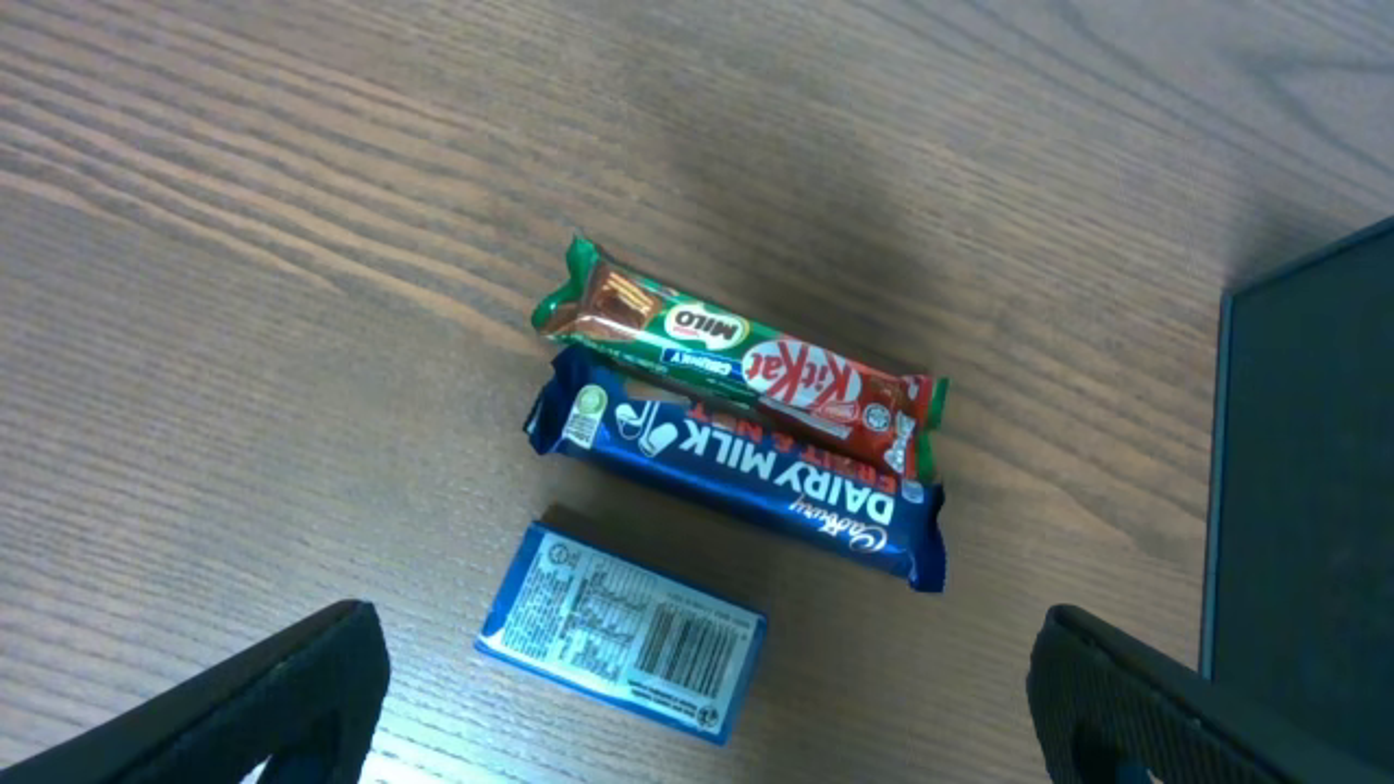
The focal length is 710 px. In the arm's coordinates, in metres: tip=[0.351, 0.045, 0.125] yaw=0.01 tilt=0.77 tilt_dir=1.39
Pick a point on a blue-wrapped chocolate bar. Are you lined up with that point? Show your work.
Blue-wrapped chocolate bar: pixel (685, 447)
Spot straight below the gripper: (628, 624)
Error right in the image ≈ 0.016 m
Error up in the image ≈ 0.054 m
Image right, in the arm's axes = (cos(yaw), sin(yaw)) = (cos(0.01), sin(0.01)) = (1.000, 0.010)
Image up, in the arm's axes = (-sin(yaw), cos(yaw)) = (-0.010, 1.000)
Move = error right × image right + error up × image up = 0.016 × (1.000, 0.010) + 0.054 × (-0.010, 1.000) = (0.015, 0.054) m
New position = tip + move = (0.351, 0.045) + (0.015, 0.054) = (0.366, 0.099) m
Length of the move = √(0.015² + 0.054²) = 0.056 m
Lined up (within 0.02 m)? 0.056 ≥ 0.02, so no
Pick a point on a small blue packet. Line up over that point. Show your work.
Small blue packet: pixel (597, 623)
Spot straight below the gripper: (628, 624)
Error right in the image ≈ -0.009 m
Error up in the image ≈ 0.000 m
Image right, in the arm's axes = (cos(yaw), sin(yaw)) = (cos(0.01), sin(0.01)) = (1.000, 0.010)
Image up, in the arm's axes = (-sin(yaw), cos(yaw)) = (-0.010, 1.000)
Move = error right × image right + error up × image up = -0.009 × (1.000, 0.010) + 0.000 × (-0.010, 1.000) = (-0.009, 0.000) m
New position = tip + move = (0.351, 0.045) + (-0.009, 0.000) = (0.342, 0.045) m
Length of the move = √((-0.009)² + 0.000²) = 0.009 m
Lined up already (within 0.02 m)? 0.009 < 0.02, so yes
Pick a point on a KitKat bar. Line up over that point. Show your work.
KitKat bar: pixel (708, 351)
Spot straight below the gripper: (628, 624)
Error right in the image ≈ 0.023 m
Error up in the image ≈ 0.085 m
Image right, in the arm's axes = (cos(yaw), sin(yaw)) = (cos(0.01), sin(0.01)) = (1.000, 0.010)
Image up, in the arm's axes = (-sin(yaw), cos(yaw)) = (-0.010, 1.000)
Move = error right × image right + error up × image up = 0.023 × (1.000, 0.010) + 0.085 × (-0.010, 1.000) = (0.022, 0.085) m
New position = tip + move = (0.351, 0.045) + (0.022, 0.085) = (0.373, 0.130) m
Length of the move = √(0.022² + 0.085²) = 0.088 m
Lined up already (within 0.02 m)? 0.088 ≥ 0.02, so no
